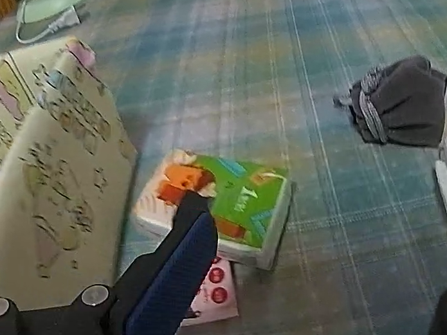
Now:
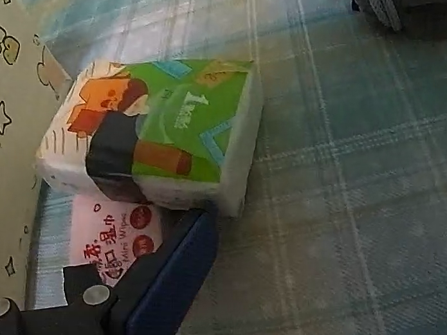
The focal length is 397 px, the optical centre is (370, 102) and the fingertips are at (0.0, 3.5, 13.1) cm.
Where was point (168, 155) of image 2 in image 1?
[230, 226]
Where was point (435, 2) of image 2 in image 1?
[410, 123]
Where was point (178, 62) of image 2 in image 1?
[235, 161]
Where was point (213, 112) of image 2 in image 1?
[260, 203]
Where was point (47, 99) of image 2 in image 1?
[126, 167]
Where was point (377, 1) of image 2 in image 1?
[371, 123]
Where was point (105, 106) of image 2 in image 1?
[185, 186]
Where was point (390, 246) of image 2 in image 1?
[377, 278]
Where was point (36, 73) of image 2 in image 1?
[119, 148]
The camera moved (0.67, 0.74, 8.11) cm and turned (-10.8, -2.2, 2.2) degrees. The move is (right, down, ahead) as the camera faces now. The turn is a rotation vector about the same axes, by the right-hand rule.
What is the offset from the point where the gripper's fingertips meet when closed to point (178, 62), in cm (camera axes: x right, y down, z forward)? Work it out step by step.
Same point in image 1: (235, 161)
Lens distortion: too large to triangulate
Depth ≈ 13.1 cm
Right of the camera ≈ -7.0 cm
Down from the camera ≈ -1.4 cm
From the fingertips = (right, down, depth) - fingertips = (-7.0, -1.4, 13.1) - (0.0, 3.5, 13.1) = (-7.0, -4.9, 0.0) cm
Is that point where the fingertips would close? no
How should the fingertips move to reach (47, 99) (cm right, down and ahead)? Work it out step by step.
Same point in image 1: (126, 167)
Lens distortion: too large to triangulate
Depth ≈ 13.8 cm
Right of the camera ≈ -14.9 cm
Down from the camera ≈ -0.1 cm
From the fingertips = (right, down, depth) - fingertips = (-14.9, -0.1, 13.8) - (0.0, 3.5, 13.1) = (-14.9, -3.6, 0.7) cm
Is that point where the fingertips would close? no
